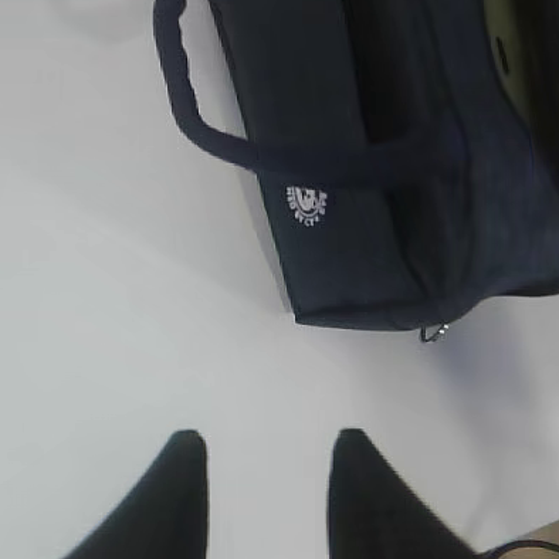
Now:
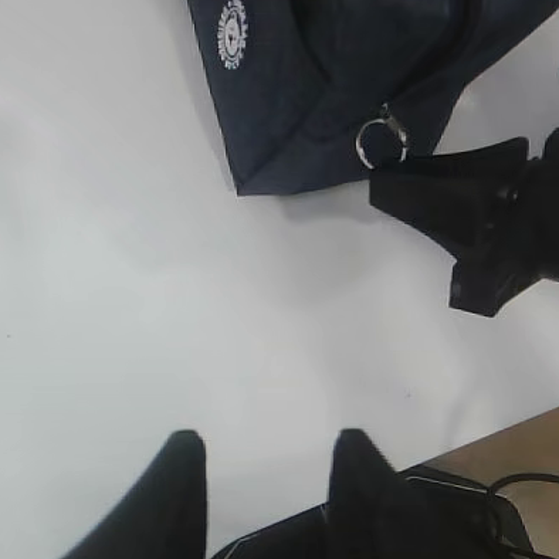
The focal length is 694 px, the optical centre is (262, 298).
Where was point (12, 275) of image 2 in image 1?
[20, 412]
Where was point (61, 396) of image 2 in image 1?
[68, 535]
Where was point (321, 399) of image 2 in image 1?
hidden
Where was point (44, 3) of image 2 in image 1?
[55, 112]
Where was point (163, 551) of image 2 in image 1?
on the gripper
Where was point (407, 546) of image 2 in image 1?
on the gripper
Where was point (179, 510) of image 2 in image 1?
on the gripper
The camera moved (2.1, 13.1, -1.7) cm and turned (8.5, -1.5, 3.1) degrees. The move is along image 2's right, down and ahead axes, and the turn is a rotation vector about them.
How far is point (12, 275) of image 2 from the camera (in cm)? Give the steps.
In image 1: (20, 412)
Lens distortion: small
Without the rotation = (20, 412) rotated by (-8.5, 1.5, -3.1) degrees = (41, 533)
Disparity in y = 533 − 275 = 258 px
Pixels from centre = 533 − 298 = 235 px
Depth = (focal length × move down − pixels from centre × move ahead) ÷ disparity = (694 × 13.1 − 235 × (-1.7)) ÷ 258 = (9091.4 − (-399.5)) ÷ 258 = 9490.9 ÷ 258 = 36.8 cm
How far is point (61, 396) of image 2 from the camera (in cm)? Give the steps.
In image 1: (68, 535)
Lens distortion: small
Without the rotation = (68, 535) rotated by (-8.5, 1.5, -3.1) degrees = (92, 665)
Disparity in y = 665 − 396 = 269 px
Pixels from centre = 665 − 298 = 367 px
Depth = (focal length × move down − pixels from centre × move ahead) ÷ disparity = (694 × 13.1 − 367 × (-1.7)) ÷ 269 = (9091.4 − (-623.9)) ÷ 269 = 9715.3 ÷ 269 = 36.1 cm
